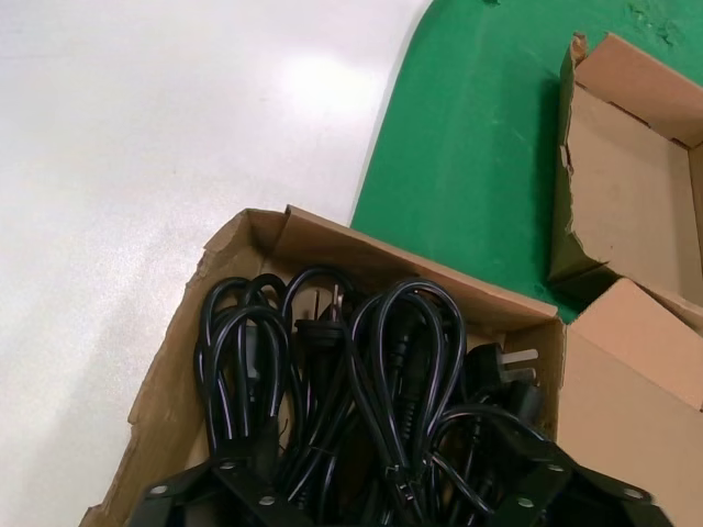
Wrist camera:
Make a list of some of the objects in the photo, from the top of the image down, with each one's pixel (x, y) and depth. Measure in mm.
green mat: [460, 174]; 351 mm
brown cardboard box: [628, 203]; 410 mm
brown cardboard box: [632, 397]; 290 mm
brown cardboard box: [165, 417]; 199 mm
black power cable: [385, 426]; 187 mm

